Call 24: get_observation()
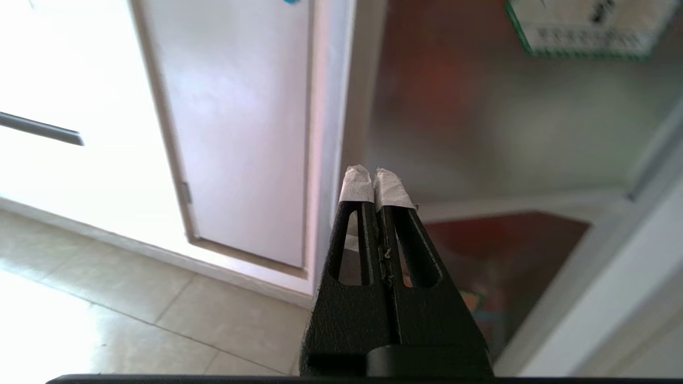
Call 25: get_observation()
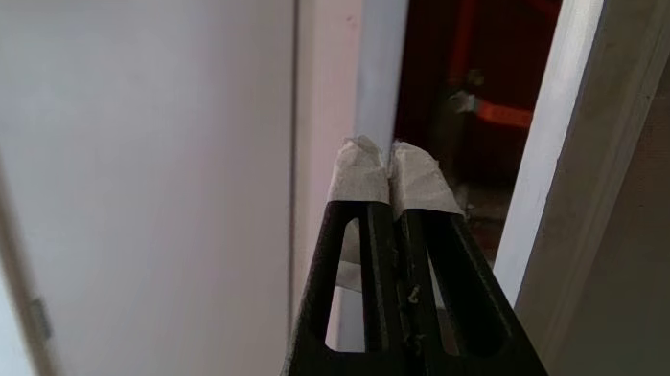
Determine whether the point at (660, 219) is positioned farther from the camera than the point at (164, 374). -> No
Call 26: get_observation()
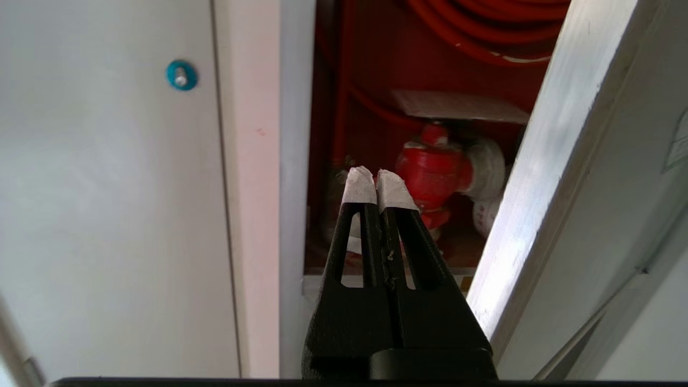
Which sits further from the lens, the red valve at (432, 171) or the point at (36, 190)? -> The point at (36, 190)
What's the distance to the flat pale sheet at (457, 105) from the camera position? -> About 1.7 feet
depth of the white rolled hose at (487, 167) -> About 1.8 feet
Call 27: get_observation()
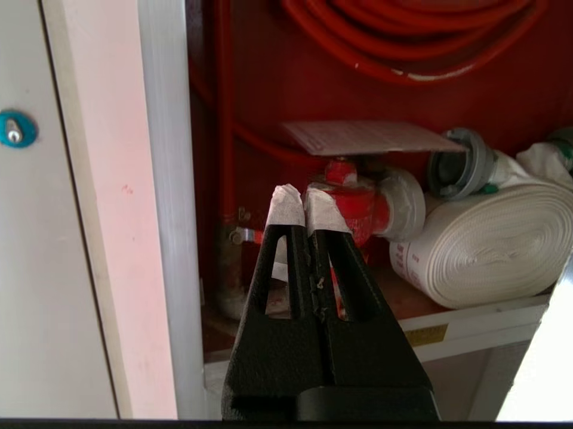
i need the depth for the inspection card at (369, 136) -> About 1.6 feet
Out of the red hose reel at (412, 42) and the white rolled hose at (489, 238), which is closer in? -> The red hose reel
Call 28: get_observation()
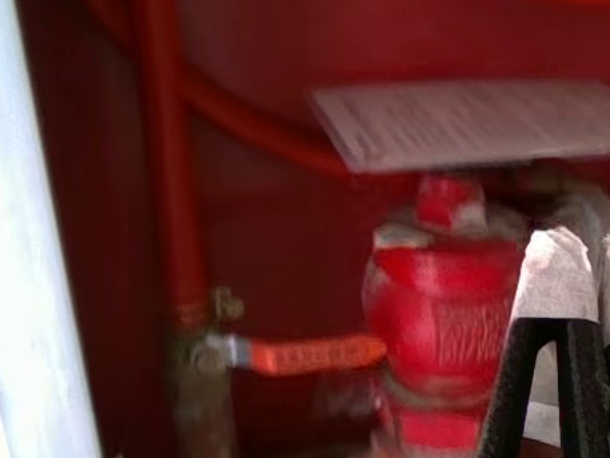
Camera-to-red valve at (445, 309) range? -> About 1.6 feet
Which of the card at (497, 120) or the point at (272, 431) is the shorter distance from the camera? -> The card at (497, 120)
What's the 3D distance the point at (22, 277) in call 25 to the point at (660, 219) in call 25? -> About 3.9 feet
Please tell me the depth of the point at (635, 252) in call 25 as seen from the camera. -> About 0.9 feet
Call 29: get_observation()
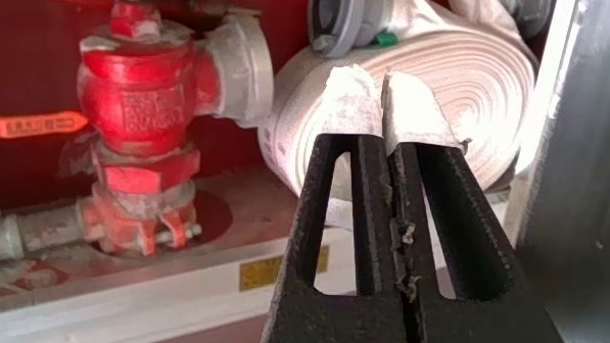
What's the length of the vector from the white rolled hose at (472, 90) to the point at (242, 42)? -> About 0.8 feet
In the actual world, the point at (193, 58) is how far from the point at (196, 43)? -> About 0.1 feet
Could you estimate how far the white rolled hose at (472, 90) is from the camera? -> About 2.3 feet
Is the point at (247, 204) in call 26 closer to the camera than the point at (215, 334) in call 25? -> Yes
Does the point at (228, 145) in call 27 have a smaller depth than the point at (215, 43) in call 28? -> Yes
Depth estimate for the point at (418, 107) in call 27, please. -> About 2.0 feet
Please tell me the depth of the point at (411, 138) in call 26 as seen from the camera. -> About 1.9 feet
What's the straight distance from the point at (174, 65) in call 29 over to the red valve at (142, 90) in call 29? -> About 0.1 feet
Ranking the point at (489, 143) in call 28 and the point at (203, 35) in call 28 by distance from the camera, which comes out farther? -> The point at (203, 35) in call 28
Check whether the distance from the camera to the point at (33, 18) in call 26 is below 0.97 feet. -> No
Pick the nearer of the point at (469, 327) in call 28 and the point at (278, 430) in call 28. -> The point at (469, 327) in call 28
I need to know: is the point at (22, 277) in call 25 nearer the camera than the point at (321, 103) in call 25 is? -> No
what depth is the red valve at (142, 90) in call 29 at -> About 1.8 feet
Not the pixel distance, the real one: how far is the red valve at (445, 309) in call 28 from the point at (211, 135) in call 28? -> About 0.6 feet
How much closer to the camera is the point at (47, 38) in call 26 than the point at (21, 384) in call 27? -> 0.3 feet
